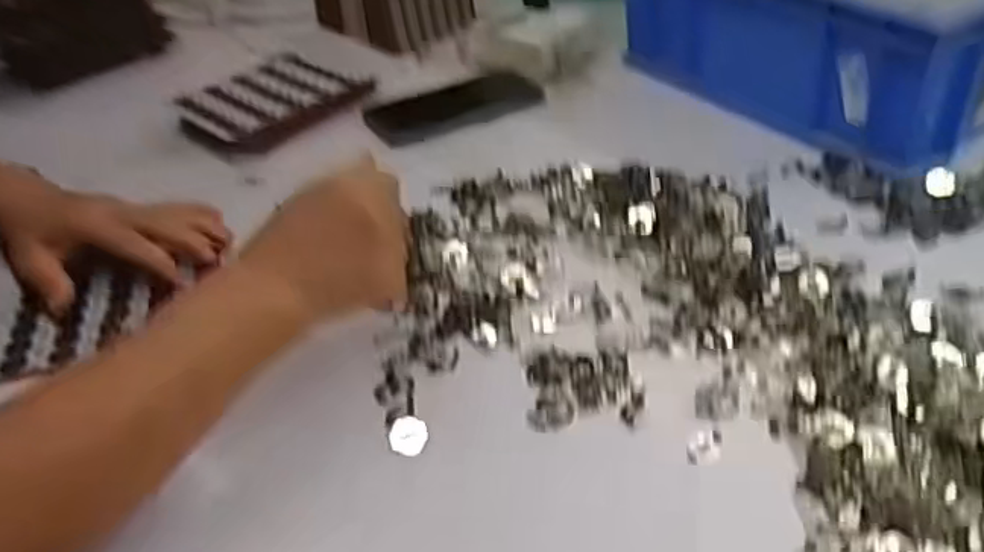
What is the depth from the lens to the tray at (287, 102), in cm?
81.7
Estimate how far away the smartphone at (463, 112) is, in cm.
81.9
